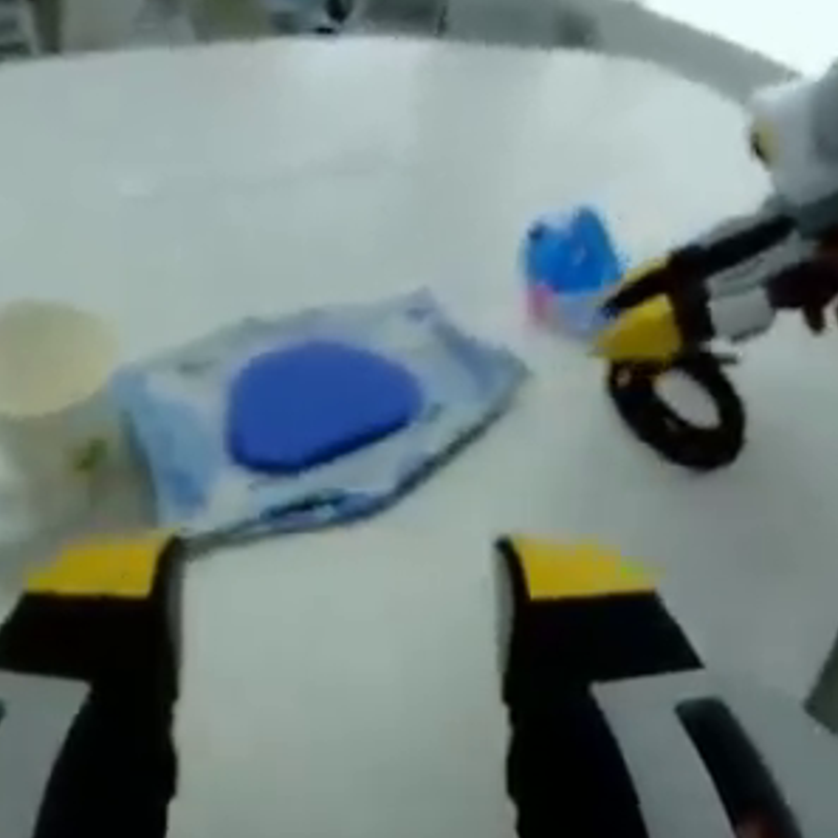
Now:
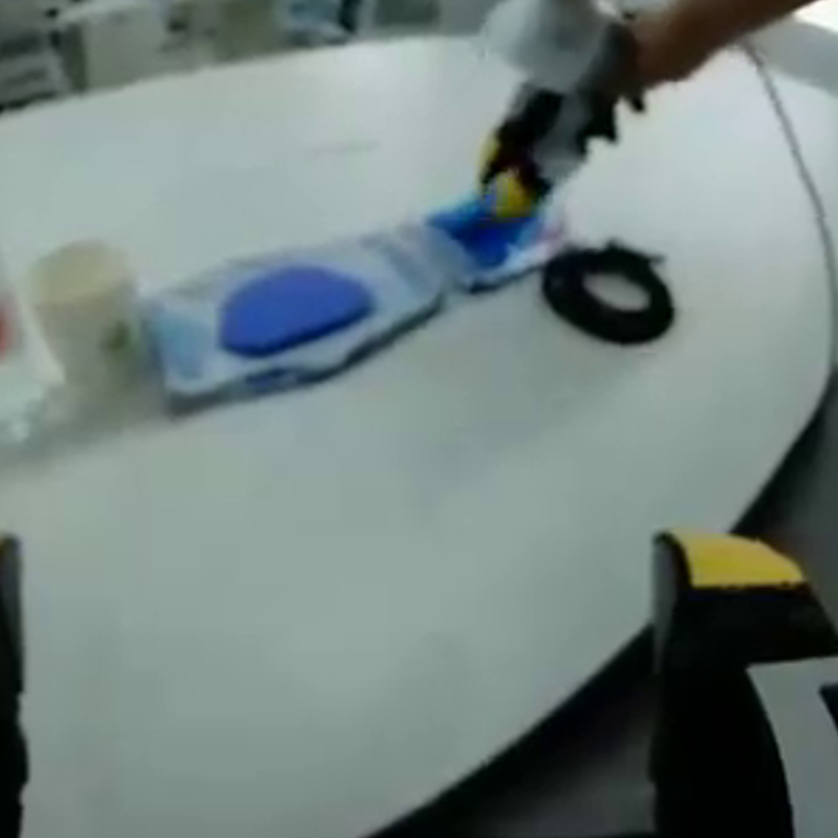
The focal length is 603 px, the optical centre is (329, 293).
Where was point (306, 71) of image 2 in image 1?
[305, 65]
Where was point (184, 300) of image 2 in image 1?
[181, 381]
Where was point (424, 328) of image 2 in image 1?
[484, 441]
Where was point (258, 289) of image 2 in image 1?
[277, 370]
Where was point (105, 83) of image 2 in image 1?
[78, 45]
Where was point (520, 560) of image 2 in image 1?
hidden
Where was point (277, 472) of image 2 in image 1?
[317, 658]
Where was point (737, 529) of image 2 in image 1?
[807, 698]
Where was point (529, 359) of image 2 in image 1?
[604, 492]
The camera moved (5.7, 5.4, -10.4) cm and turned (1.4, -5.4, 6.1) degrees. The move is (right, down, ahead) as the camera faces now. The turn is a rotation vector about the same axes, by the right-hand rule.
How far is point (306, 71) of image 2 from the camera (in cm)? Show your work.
Same point in image 1: (305, 65)
Lens distortion: too large to triangulate
Depth ≈ 109.7 cm
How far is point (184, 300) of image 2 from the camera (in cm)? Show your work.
Same point in image 1: (181, 381)
Lens distortion: small
Corrected for the turn = (181, 381) rotated by (-1.4, 5.4, -6.1) degrees = (250, 406)
Disparity in y = 406 - 300 = 106 px
Pixels from centre = 406 - 293 = 113 px
Depth = (focal length × move down - pixels from centre × move ahead) / disparity = (603 × 5.4 - 113 × (-10.4)) / 106 = (3256.2 - (-1175.2)) / 106 = 4431.4 / 106 = 41.8 cm
